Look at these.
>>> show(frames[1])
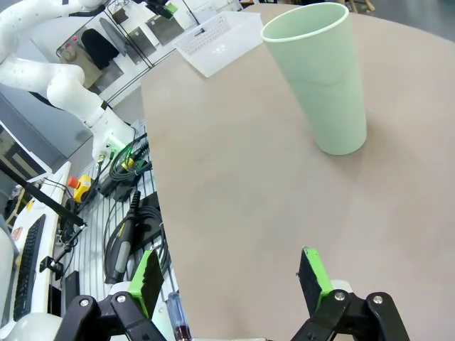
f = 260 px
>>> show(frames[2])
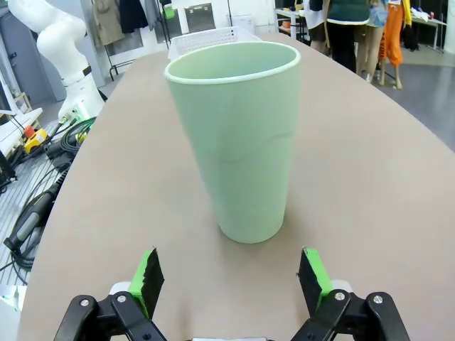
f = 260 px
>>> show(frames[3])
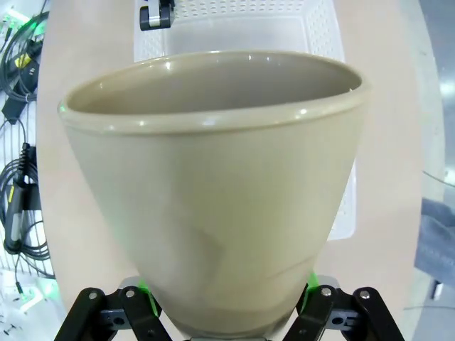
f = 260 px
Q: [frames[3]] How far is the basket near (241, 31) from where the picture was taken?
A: ~11.8in.
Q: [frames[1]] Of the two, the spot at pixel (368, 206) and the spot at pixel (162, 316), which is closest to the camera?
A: The spot at pixel (368, 206).
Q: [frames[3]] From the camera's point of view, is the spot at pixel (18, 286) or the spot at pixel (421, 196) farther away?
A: The spot at pixel (18, 286).
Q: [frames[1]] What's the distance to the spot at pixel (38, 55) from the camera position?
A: ~104.2in.
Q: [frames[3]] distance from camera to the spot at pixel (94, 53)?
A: ~11.8in.
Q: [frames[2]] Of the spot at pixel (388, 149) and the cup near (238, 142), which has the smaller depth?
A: The cup near (238, 142).
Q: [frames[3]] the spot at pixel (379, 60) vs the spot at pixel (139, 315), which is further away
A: The spot at pixel (379, 60).
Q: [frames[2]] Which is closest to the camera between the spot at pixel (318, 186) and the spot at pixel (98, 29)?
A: The spot at pixel (318, 186).
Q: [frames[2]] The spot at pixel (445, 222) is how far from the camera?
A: ~8.2in.
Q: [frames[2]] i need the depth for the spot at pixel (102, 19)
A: ~114.0in.
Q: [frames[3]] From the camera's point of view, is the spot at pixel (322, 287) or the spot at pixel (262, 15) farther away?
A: The spot at pixel (262, 15).
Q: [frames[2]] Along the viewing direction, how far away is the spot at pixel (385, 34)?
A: ~75.9in.
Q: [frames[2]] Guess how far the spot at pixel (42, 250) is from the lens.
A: ~10.0in.
